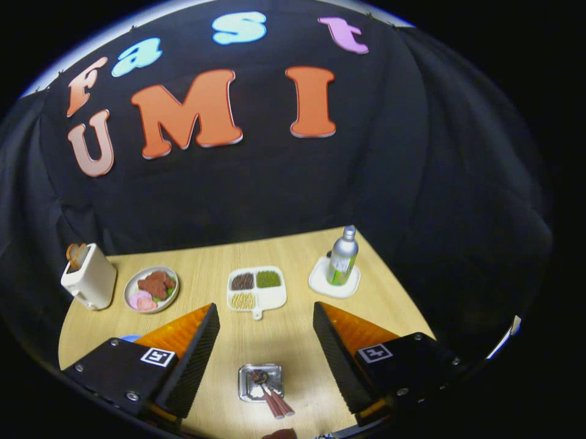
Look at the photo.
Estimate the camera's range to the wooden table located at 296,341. ~35.2 cm.
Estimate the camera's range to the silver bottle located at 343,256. ~42.0 cm.
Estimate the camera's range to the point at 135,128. ~44.1 cm.
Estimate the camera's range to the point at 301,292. ~48.5 cm.
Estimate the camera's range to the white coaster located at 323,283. ~49.4 cm.
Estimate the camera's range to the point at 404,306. ~40.2 cm.
